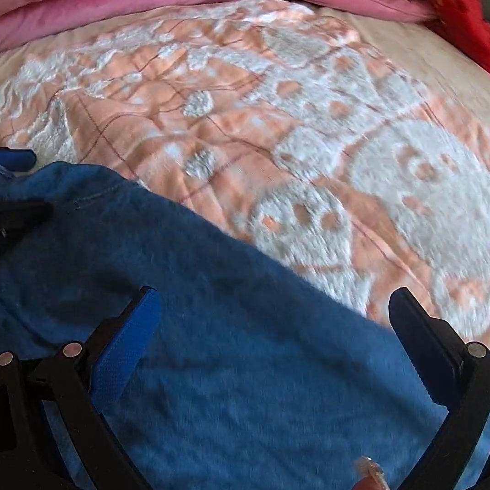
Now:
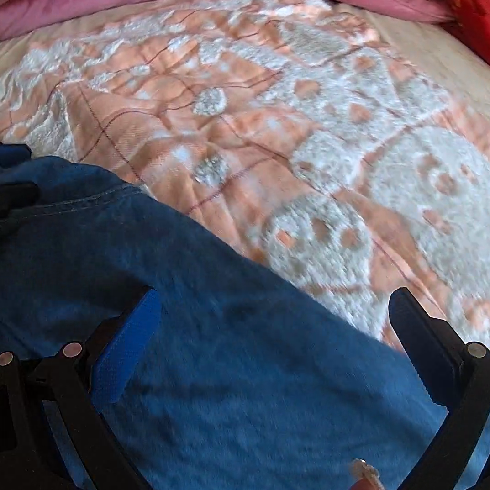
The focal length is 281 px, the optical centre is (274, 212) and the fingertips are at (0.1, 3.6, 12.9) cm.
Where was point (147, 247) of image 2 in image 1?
[145, 233]
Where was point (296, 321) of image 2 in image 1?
[282, 297]
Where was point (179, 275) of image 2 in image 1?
[173, 255]
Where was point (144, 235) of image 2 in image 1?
[142, 223]
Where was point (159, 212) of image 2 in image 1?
[155, 203]
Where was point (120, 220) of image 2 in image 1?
[121, 212]
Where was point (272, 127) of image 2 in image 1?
[256, 124]
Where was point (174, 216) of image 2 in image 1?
[168, 206]
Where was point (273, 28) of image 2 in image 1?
[256, 34]
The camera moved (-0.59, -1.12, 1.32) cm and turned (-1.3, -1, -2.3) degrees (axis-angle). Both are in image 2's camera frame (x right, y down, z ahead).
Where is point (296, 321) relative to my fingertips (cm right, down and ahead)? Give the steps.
In image 1: (282, 297)
Lens distortion: too large to triangulate
Depth ≈ 11.5 cm
Right of the camera ≈ 0.9 cm
Down from the camera ≈ 4.7 cm
Offset = (right, down, depth) - fingertips = (0.9, 4.7, 11.5) - (0.1, 3.6, 12.9) = (0.8, 1.1, -1.4) cm
Between the fingers? yes
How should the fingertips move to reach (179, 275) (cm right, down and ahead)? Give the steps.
In image 1: (173, 255)
Lens distortion: small
Without the rotation = (173, 255) rotated by (1.3, 1, 2.3) degrees = (177, 244)
Shift in y = 244 - 275 = -31 px
Pixels from centre = 244 - 212 = 32 px
Depth = (focal length * move down - pixels from centre * move ahead) / shift = (281 * (-1.12) - 32 * 1.32) / (-31) = (-314.72 - 42.24) / (-31) = -356.96 / (-31) = 11.5 cm
Right of the camera ≈ -4.1 cm
Down from the camera ≈ 2.7 cm
Offset = (right, down, depth) - fingertips = (-4.1, 2.7, 11.5) - (0.1, 3.6, 12.9) = (-4.2, -0.9, -1.4) cm
Between the fingers? maybe
